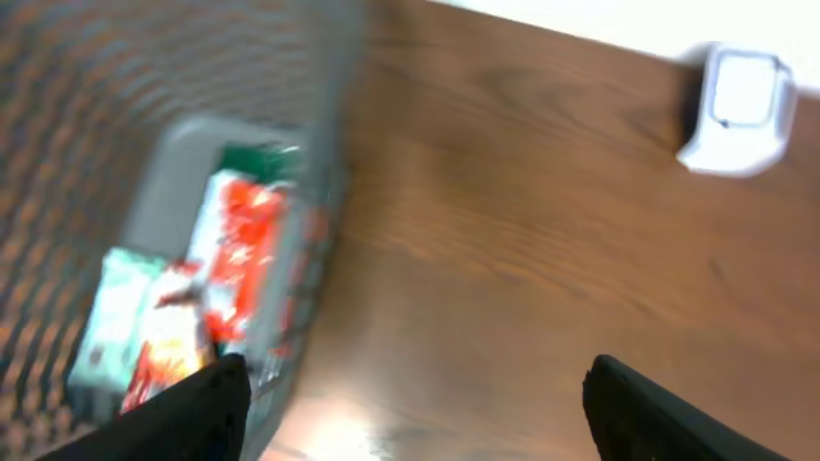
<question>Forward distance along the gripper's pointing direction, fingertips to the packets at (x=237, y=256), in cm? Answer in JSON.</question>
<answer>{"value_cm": 30.9}</answer>
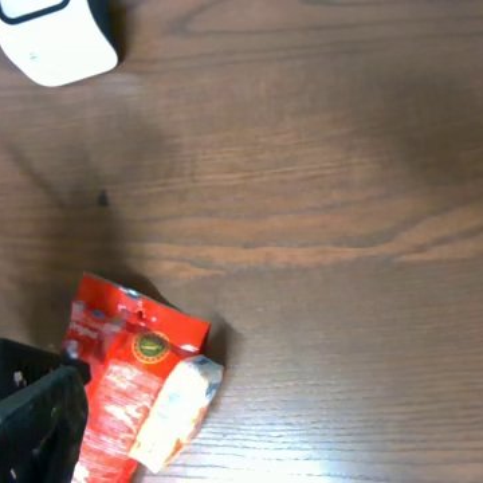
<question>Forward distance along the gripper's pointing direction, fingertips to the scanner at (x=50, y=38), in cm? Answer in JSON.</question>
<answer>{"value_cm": 34.0}</answer>
